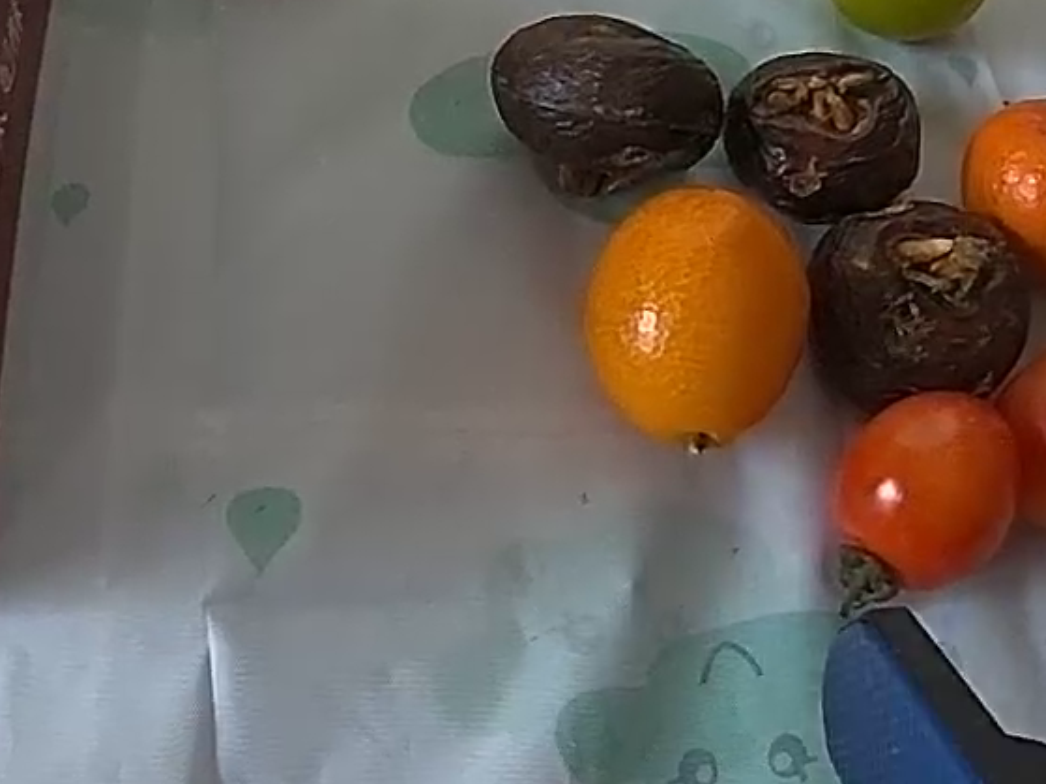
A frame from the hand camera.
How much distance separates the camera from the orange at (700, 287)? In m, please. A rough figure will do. 0.16 meters
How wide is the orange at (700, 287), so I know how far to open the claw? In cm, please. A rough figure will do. 3 centimeters
